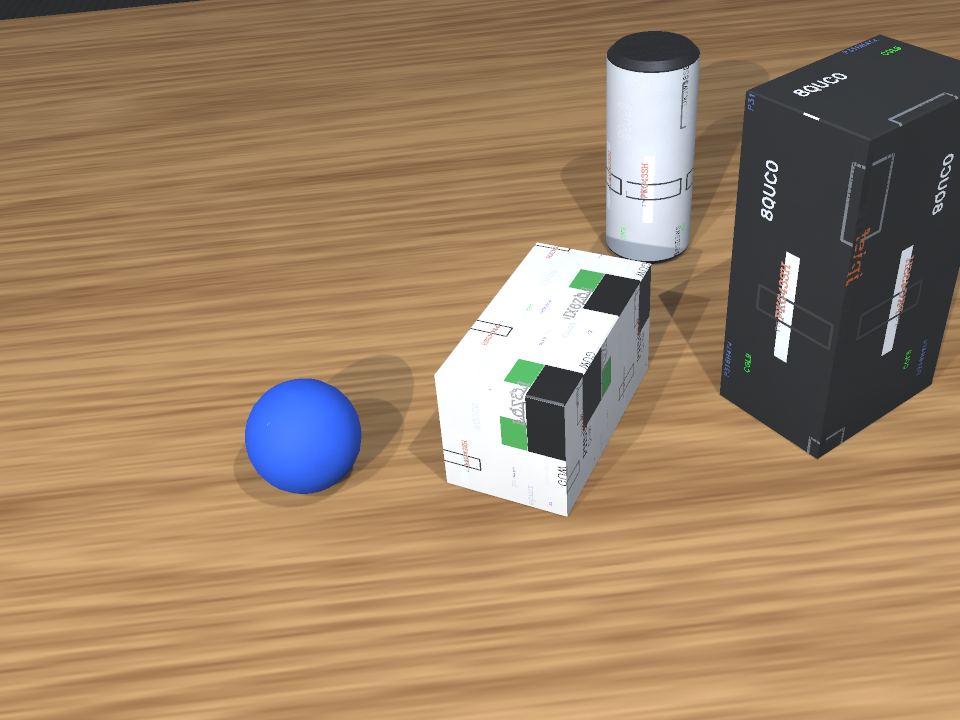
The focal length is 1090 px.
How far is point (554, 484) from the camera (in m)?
0.51
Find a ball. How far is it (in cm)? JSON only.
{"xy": [303, 436], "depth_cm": 51.0}
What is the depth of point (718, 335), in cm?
62.7
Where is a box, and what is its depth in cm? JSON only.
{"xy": [843, 240], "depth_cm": 46.7}
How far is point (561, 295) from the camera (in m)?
0.55
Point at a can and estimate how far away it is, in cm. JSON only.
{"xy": [650, 144], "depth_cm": 63.5}
